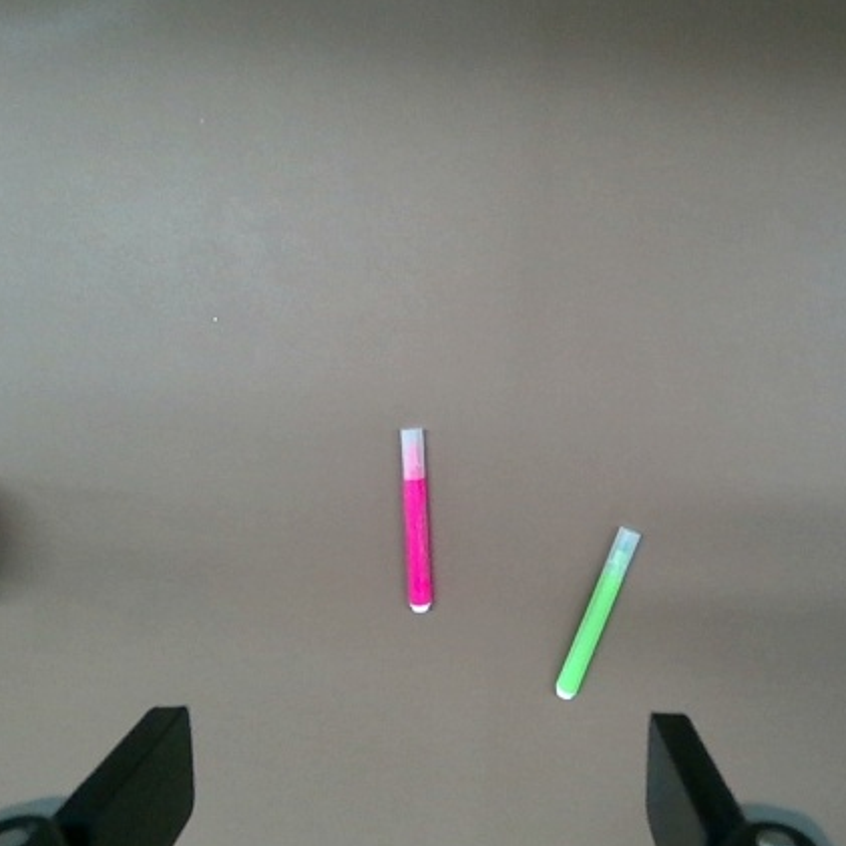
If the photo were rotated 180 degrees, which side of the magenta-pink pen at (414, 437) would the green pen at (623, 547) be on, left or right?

Left

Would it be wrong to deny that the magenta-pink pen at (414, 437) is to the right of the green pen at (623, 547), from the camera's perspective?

No

